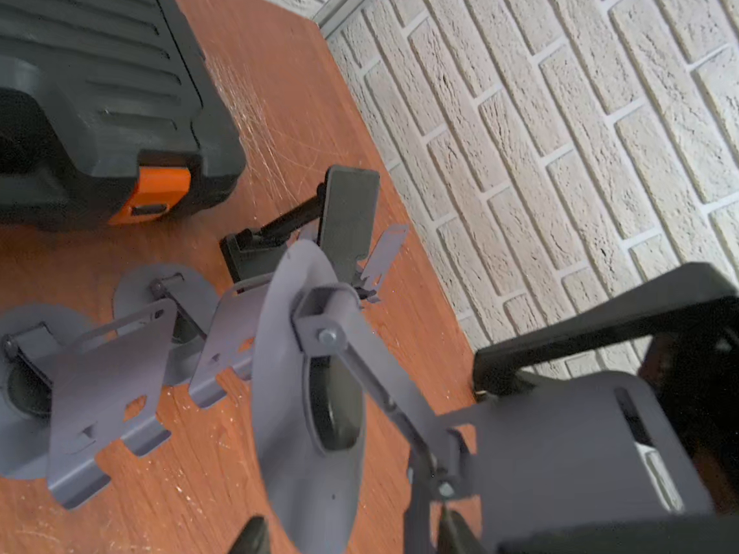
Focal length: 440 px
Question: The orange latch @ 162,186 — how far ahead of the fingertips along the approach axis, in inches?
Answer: 7.9 in

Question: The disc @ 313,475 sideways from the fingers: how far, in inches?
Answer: 0.5 in left

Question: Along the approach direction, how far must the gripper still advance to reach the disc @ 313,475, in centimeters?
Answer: 1.9 cm

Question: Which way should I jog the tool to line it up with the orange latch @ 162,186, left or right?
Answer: left

